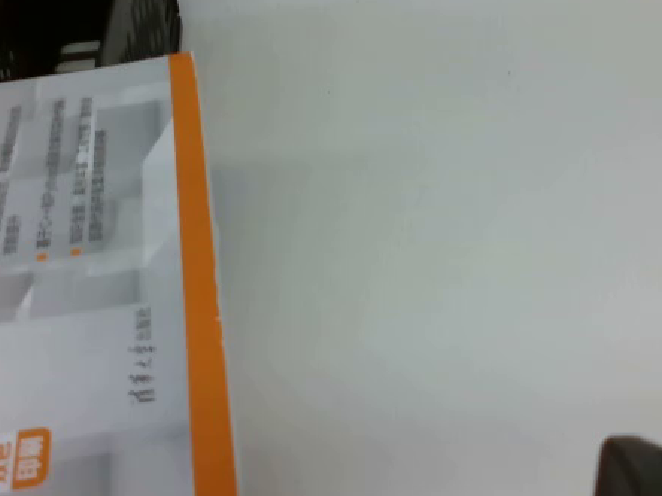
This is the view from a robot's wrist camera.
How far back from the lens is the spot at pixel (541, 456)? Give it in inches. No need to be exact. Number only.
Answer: 12
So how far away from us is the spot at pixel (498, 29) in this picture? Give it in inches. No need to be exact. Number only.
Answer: 21
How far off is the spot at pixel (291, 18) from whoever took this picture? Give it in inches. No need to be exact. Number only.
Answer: 22
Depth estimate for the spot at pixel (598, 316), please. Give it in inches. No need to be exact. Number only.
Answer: 14
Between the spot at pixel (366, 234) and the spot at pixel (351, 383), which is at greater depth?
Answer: spot at pixel (366, 234)
